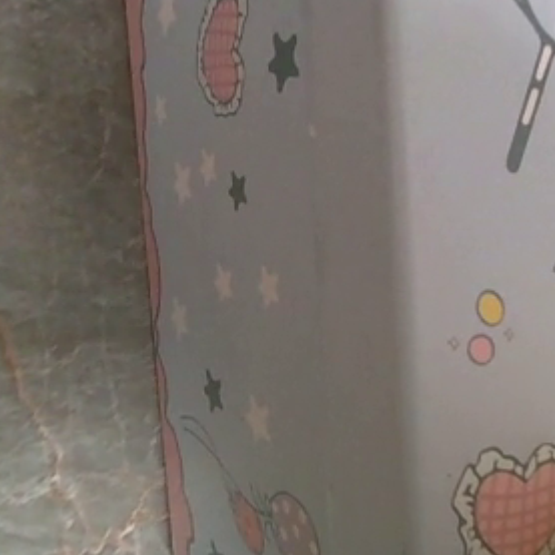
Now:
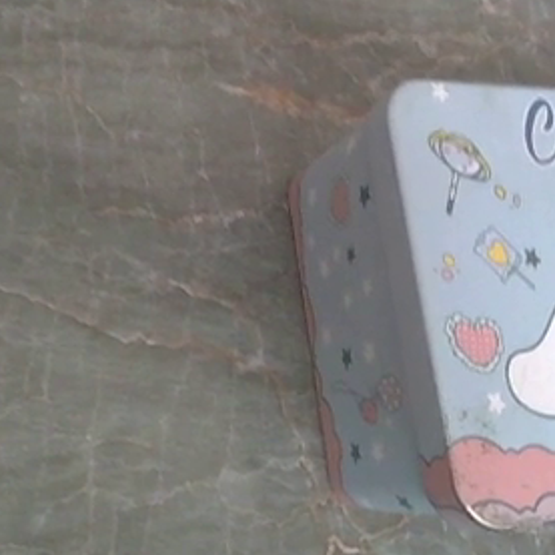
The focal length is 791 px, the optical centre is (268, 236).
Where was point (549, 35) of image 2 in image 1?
out of view
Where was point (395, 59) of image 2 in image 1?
out of view
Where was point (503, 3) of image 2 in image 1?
out of view
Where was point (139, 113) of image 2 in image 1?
out of view
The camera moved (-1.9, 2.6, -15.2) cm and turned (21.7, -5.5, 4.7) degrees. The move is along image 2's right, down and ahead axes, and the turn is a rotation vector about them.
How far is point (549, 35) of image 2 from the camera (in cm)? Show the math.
Same point in image 1: out of view, so can't triangulate
Estimated depth ≈ 37.8 cm
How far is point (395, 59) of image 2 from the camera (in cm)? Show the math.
Same point in image 1: out of view, so can't triangulate
Estimated depth ≈ 33.4 cm
